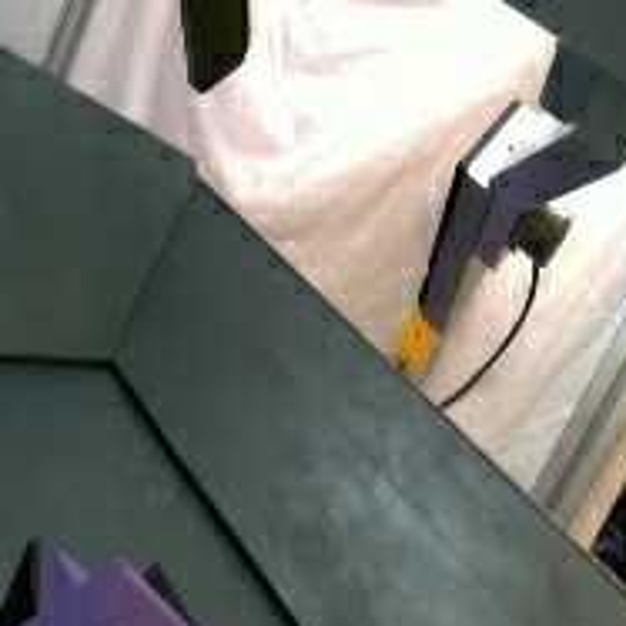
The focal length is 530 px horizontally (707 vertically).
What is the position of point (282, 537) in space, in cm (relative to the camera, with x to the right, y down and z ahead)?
(-2.5, 13.7, 43.7)

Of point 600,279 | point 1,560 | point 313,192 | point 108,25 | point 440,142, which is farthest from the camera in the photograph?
point 108,25

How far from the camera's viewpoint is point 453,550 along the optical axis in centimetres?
44.1

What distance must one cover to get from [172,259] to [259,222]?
0.126 m

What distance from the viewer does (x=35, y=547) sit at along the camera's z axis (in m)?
0.217

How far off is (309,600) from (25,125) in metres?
0.388

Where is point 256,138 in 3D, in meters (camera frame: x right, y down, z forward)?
(-0.076, -0.175, 0.689)

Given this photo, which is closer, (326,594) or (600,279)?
(326,594)

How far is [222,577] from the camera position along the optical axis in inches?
15.99

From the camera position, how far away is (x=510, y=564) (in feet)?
1.438

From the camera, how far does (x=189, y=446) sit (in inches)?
18.57

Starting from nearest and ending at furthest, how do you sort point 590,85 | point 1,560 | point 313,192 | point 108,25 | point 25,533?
point 590,85 → point 1,560 → point 25,533 → point 313,192 → point 108,25

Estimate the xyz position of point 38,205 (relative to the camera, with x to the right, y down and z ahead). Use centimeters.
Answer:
(-24.6, -7.2, 45.2)

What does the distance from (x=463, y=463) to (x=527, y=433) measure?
115 millimetres

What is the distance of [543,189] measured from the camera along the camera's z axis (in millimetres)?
102

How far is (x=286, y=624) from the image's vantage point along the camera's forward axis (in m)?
0.415

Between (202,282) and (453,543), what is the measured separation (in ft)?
1.031

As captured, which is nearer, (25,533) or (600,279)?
(25,533)

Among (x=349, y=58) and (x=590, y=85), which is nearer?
(x=590, y=85)

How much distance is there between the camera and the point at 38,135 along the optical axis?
1.503 feet

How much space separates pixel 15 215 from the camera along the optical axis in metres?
0.431

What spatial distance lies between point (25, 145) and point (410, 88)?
416 millimetres

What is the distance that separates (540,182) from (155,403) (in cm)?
44.4
